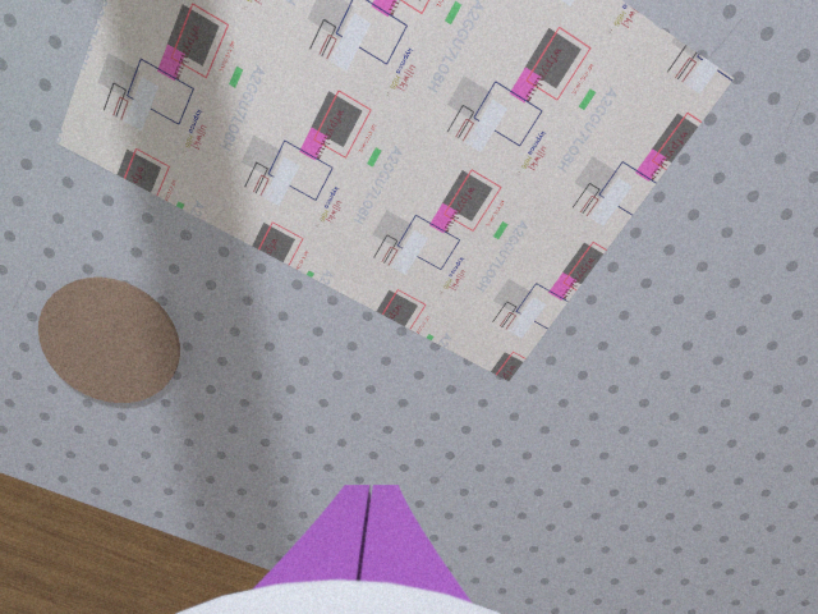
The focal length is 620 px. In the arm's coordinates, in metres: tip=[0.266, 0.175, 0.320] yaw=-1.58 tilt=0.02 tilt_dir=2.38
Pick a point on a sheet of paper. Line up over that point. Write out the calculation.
Sheet of paper: at (400, 142)
Where the gripper would land: (400, 232)
Offset right in the image ≈ 0.001 m
Offset up in the image ≈ 0.051 m
Image right, in the arm's axes = (cos(yaw), sin(yaw)) = (cos(-1.58), sin(-1.58)) = (-0.009, -1.000)
Image up, in the arm's axes = (-sin(yaw), cos(yaw)) = (1.000, -0.009)
Move = offset right × image right + offset up × image up = 0.001 × (-0.009, -1.000) + 0.051 × (1.000, -0.009) = (0.051, -0.001) m
Target = tip + move = (0.266, 0.175) + (0.051, -0.001) = (0.317, 0.174) m
Distance to move = √(0.051² + (-0.001)²) = 0.051 m
Lined up before the move (within 0.02 m)? 0.051 ≥ 0.02, so no
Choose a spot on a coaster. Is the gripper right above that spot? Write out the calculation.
Coaster: at (109, 339)
Where the gripper would land: (400, 232)
Offset right in the image ≈ -0.180 m
Offset up in the image ≈ -0.068 m
Image right, in the arm's axes = (cos(yaw), sin(yaw)) = (cos(-1.58), sin(-1.58)) = (-0.009, -1.000)
Image up, in the arm's axes = (-sin(yaw), cos(yaw)) = (1.000, -0.009)
Move = offset right × image right + offset up × image up = -0.180 × (-0.009, -1.000) + (-0.068) × (1.000, -0.009) = (-0.066, 0.181) m
Target = tip + move = (0.266, 0.175) + (-0.066, 0.181) = (0.200, 0.356) m
Distance to move = √((-0.066)² + 0.181²) = 0.193 m
Lined up (within 0.02 m)? 0.193 ≥ 0.02, so no
